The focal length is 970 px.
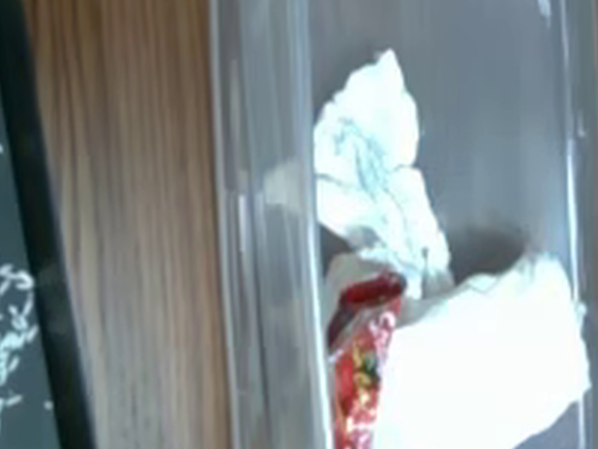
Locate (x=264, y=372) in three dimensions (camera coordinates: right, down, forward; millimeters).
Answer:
(-14, 62, 421)

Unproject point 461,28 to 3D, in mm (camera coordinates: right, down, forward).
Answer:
(76, -91, 442)

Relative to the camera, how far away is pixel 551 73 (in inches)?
18.20

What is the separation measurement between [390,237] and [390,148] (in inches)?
1.53

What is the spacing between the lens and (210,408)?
0.428 m

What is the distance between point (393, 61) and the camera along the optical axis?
0.418m

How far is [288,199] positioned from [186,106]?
9.1cm

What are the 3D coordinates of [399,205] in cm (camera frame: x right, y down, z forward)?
(4.4, -0.9, 42.1)

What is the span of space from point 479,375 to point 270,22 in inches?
7.21

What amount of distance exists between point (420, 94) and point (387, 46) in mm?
27

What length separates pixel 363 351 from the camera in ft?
1.294

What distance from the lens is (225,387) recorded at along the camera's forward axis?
1.406 feet

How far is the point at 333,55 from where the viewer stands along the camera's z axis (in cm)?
42.2

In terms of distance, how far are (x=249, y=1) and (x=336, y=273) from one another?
0.116 metres

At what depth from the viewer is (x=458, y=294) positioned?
1.366ft

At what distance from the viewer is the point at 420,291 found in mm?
420

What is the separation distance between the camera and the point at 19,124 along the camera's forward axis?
1.250 feet

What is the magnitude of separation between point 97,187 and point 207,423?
11.2 centimetres
